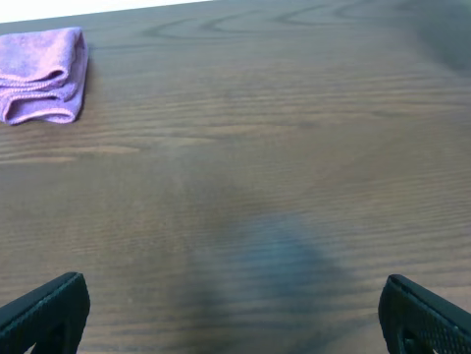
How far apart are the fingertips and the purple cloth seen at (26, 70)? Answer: 35.2 cm.
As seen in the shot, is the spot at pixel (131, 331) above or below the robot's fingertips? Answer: Below.
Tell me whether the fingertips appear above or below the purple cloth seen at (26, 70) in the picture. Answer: Below.
